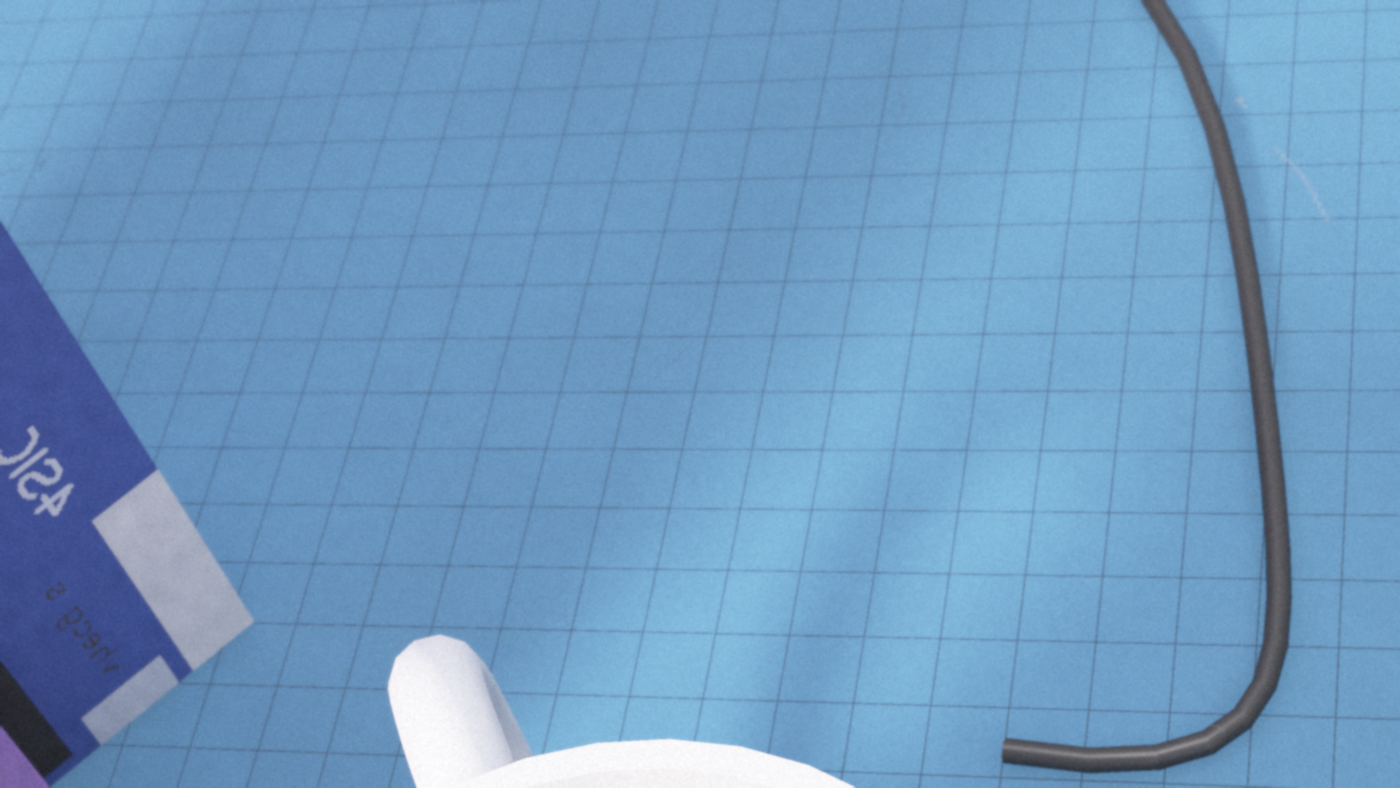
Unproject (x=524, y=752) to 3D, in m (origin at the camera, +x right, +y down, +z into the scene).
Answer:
(-0.019, 0.040, 0.311)

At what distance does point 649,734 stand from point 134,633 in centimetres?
6.8

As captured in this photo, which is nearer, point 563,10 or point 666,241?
point 666,241

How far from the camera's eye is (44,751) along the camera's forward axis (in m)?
0.36

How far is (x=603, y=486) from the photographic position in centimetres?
37.8

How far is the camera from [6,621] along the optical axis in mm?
347

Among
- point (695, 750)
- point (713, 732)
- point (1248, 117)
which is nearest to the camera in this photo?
point (695, 750)

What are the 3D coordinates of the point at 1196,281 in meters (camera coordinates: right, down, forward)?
(0.067, -0.015, 0.377)

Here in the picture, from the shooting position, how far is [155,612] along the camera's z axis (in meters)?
0.36

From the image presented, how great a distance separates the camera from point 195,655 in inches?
14.67

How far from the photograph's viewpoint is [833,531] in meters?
0.36

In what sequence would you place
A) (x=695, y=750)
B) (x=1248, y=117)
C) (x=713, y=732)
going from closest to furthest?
1. (x=695, y=750)
2. (x=713, y=732)
3. (x=1248, y=117)

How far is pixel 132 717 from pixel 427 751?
0.11m

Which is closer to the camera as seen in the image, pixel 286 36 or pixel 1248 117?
pixel 1248 117

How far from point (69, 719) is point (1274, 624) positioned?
0.15 meters

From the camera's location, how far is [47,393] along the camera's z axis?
332 mm

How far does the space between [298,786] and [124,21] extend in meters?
0.16

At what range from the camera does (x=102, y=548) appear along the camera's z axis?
1.152 ft

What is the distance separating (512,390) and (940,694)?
8.2 cm

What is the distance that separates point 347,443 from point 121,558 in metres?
0.05

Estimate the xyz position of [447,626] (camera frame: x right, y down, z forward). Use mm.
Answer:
(-33, 31, 370)

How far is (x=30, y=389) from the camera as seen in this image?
0.33 metres
